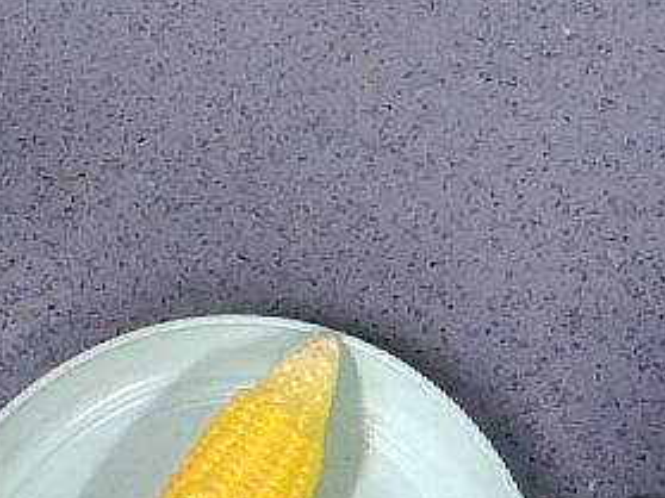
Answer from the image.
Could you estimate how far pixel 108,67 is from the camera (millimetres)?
The camera is 490 millimetres from pixel 108,67.
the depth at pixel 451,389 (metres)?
0.405 metres or so.
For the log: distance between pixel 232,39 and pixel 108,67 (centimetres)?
It's about 5.3 centimetres.
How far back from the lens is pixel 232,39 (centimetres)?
49.2 centimetres.
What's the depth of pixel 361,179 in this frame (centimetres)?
That's 45.2 centimetres.
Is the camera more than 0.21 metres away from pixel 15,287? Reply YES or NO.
YES
